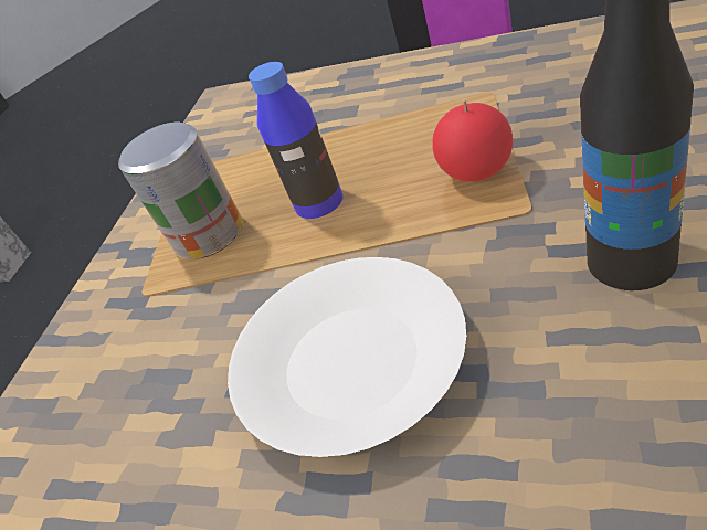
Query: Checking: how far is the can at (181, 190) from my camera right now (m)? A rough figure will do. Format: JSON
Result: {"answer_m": 0.54}
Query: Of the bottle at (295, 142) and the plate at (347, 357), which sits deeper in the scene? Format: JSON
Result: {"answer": "bottle"}
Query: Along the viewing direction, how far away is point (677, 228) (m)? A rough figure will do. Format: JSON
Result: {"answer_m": 0.40}
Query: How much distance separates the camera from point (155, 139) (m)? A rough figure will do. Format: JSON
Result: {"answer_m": 0.55}
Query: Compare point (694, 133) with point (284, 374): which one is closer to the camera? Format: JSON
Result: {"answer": "point (284, 374)"}
